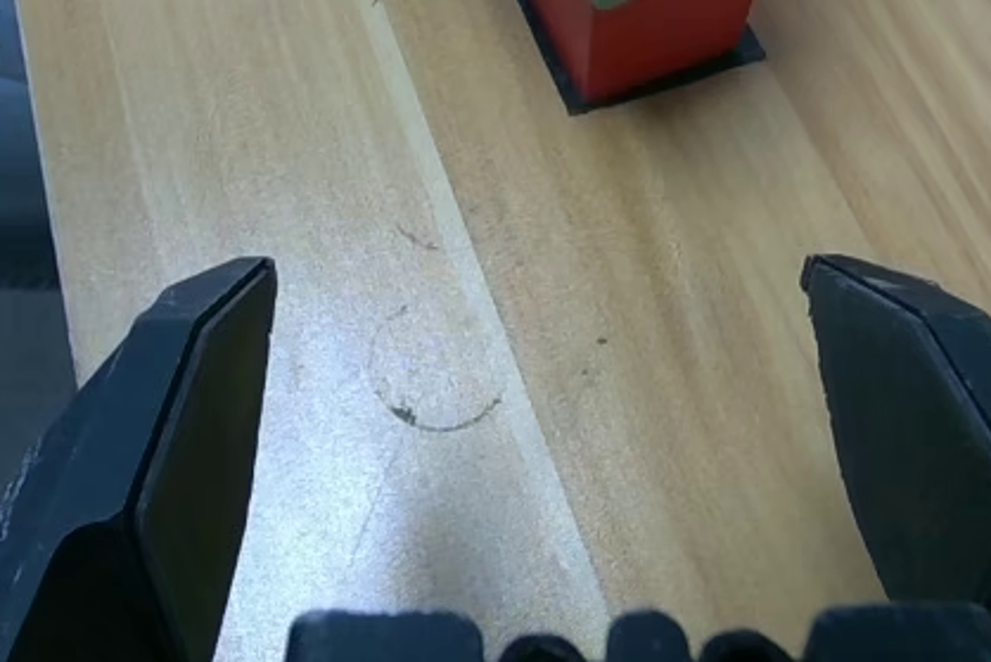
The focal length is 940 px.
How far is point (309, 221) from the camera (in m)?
0.209
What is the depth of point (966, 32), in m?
0.212
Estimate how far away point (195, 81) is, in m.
0.226
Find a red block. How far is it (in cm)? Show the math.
Location: (631, 43)
Edges: (538, 14), (744, 22)
Span in the image = √((744 - 538)² + (22 - 14)²) = 206 px
Actual span ≈ 4.6 cm
Depth = focal length · actual span / span in the image = 940 · 4.6 / 206 = 21.0 cm
